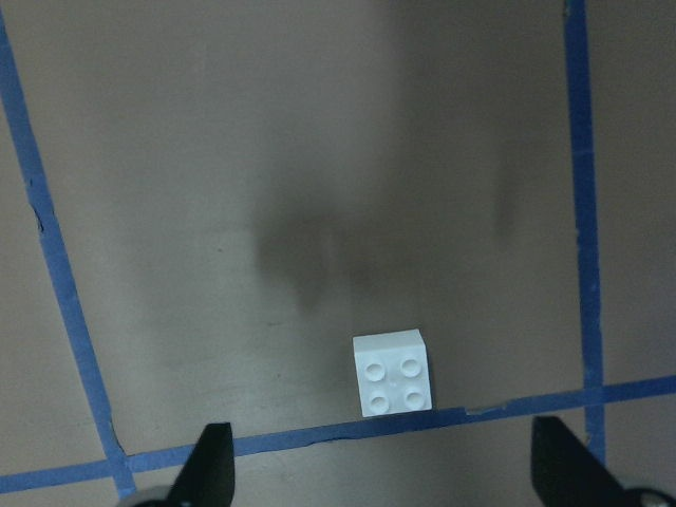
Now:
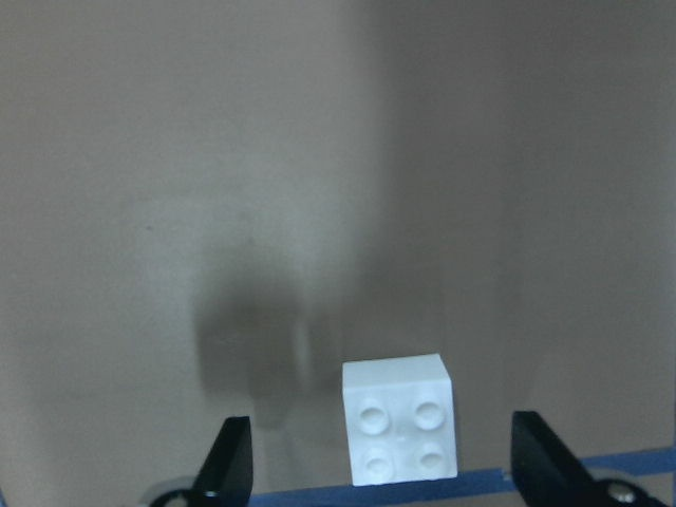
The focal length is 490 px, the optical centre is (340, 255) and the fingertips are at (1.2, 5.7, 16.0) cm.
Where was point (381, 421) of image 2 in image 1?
[380, 372]
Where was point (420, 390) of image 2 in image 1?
[405, 352]
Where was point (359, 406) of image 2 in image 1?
[365, 363]
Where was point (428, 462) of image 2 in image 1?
[412, 398]
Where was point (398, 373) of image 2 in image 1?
[390, 342]
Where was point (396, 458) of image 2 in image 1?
[391, 397]
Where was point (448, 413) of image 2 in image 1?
[423, 366]
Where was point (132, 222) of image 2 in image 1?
[209, 246]
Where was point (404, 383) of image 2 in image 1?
[394, 348]
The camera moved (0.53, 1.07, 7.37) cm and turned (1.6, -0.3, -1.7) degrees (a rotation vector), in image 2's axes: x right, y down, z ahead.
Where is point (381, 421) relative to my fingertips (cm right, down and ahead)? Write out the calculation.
In image 1: (380, 372)
Lens distortion: small
With the camera's turn undone = (380, 372) rotated by (-1.6, 0.3, 1.7) degrees = (379, 388)
Shift in y = 388 - 421 = -33 px
Pixels from centre = 388 - 255 = 133 px
Depth = (focal length × move down - pixels from centre × move ahead) / shift = (490 × 1.07 - 133 × 7.37) / (-33) = (524.3 - 980.21) / (-33) = -455.91 / (-33) = 13.8 cm
Right of the camera = (x - centre x) × depth / focal length = (381 - 340) × 13.8 / 490 = 1.2 cm
Down from the camera = (y - centre y) × depth / focal length = (421 - 255) × 13.8 / 490 = 4.7 cm
Offset = (right, down, depth) - fingertips = (1.2, 4.7, 13.8) - (1.2, 5.7, 16.0) = (0.0, -1.0, -2.2) cm
Between the fingers? maybe
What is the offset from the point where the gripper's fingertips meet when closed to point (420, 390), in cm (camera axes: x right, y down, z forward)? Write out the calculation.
In image 1: (405, 352)
Lens distortion: small
With the camera's turn undone = (405, 352) rotated by (-1.6, 0.3, 1.7) degrees = (405, 368)
Shift in y = 368 - 390 = -22 px
Pixels from centre = 368 - 255 = 113 px
Depth = (focal length × move down - pixels from centre × move ahead) / shift = (490 × 1.07 - 113 × 7.37) / (-22) = (524.3 - 832.81) / (-22) = -308.51 / (-22) = 14.0 cm
Right of the camera = (x - centre x) × depth / focal length = (420 - 340) × 14.0 / 490 = 2.3 cm
Down from the camera = (y - centre y) × depth / focal length = (390 - 255) × 14.0 / 490 = 3.9 cm
Offset = (right, down, depth) - fingertips = (2.3, 3.9, 14.0) - (1.2, 5.7, 16.0) = (1.1, -1.8, -2.0) cm
Between the fingers? no
